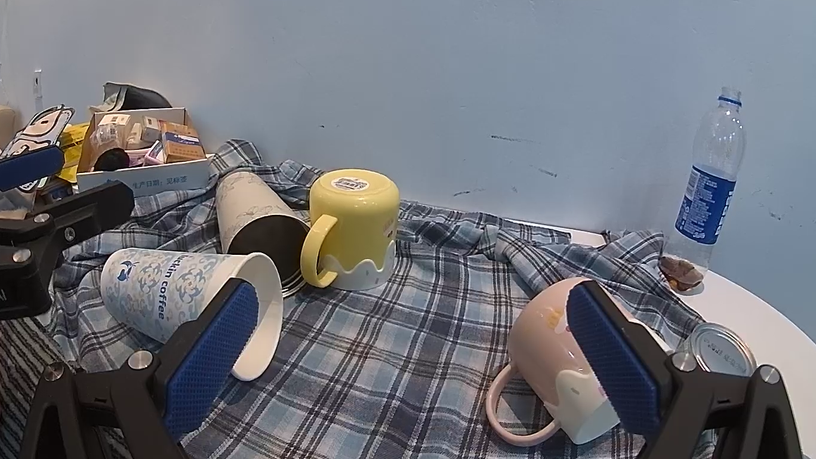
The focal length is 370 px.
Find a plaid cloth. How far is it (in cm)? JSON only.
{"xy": [363, 440], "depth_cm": 17.5}
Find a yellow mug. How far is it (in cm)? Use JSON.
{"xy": [353, 206], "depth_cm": 30.2}
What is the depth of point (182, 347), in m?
0.07
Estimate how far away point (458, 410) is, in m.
0.20
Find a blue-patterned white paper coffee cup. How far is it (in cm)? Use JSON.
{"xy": [154, 292], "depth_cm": 18.6}
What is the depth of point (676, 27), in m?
0.36
